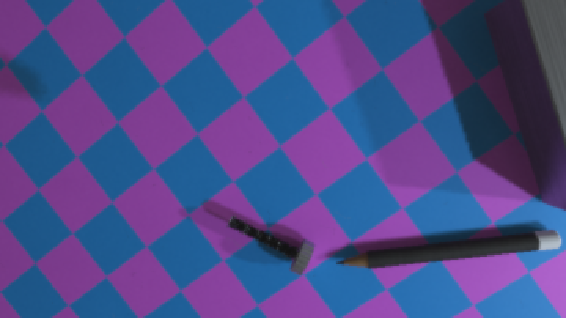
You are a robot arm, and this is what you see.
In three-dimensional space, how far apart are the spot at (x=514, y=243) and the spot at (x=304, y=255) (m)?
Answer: 0.11
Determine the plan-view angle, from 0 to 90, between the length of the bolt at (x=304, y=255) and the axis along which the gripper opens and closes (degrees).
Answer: 26
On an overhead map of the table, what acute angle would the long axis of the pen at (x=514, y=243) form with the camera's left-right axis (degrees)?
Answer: 9
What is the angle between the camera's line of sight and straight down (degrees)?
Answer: 7
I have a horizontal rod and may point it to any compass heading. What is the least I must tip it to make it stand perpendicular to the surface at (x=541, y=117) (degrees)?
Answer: 0
